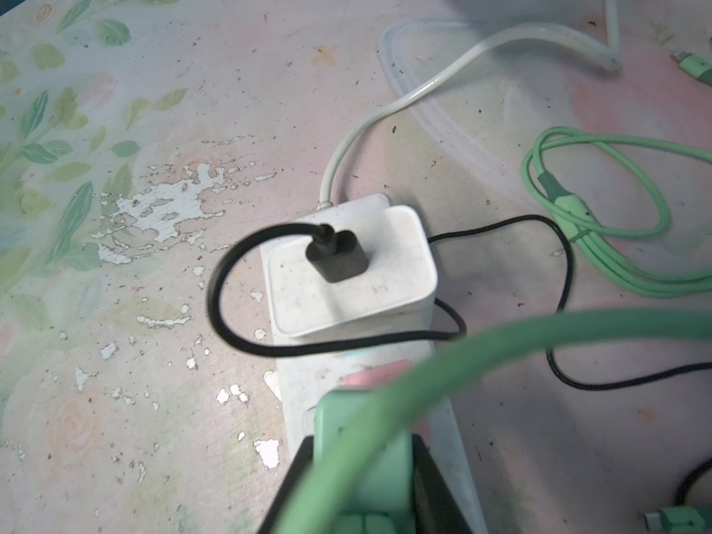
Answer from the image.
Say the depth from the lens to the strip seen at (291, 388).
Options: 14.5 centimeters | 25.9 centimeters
14.5 centimeters
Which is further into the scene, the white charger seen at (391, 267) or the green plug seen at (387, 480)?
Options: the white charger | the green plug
the white charger
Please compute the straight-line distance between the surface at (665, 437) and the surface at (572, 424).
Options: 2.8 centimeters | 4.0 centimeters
4.0 centimeters
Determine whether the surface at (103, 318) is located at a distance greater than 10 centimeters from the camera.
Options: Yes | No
Yes
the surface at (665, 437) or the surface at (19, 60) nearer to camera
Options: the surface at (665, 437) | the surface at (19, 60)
the surface at (665, 437)
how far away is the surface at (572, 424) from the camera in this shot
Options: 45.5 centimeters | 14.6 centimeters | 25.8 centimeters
14.6 centimeters
